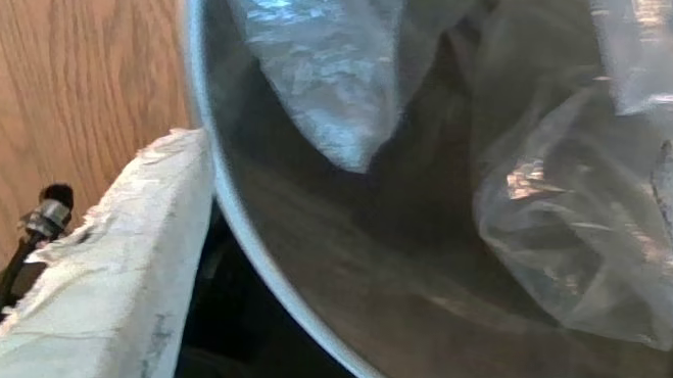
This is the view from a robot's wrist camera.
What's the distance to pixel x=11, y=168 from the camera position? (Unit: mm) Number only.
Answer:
664
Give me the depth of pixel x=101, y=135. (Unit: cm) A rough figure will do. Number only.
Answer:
60
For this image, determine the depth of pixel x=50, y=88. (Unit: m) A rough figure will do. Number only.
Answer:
0.58
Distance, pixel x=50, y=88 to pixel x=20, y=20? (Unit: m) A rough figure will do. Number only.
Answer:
0.06
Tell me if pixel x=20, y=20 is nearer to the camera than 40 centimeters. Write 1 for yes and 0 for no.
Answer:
0
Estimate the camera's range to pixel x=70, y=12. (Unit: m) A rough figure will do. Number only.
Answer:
0.52
